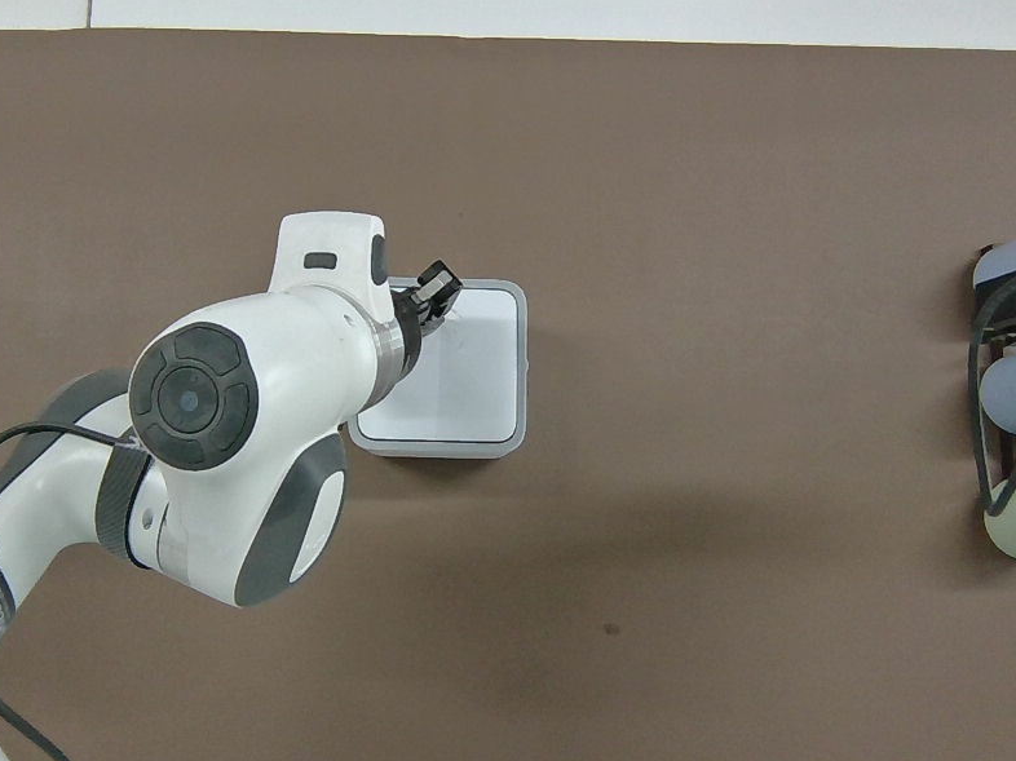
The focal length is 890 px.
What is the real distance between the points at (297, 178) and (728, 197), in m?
0.442
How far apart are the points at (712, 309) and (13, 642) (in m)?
0.746
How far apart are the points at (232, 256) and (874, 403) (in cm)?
66.2
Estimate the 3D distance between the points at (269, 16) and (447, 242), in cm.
31.0
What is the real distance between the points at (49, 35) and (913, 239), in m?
0.916
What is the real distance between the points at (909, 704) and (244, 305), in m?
0.752
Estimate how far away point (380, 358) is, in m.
0.547
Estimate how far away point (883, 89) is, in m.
0.930
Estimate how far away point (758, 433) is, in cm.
88.3
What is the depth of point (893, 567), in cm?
85.8
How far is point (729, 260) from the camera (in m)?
0.899
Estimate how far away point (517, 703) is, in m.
0.842
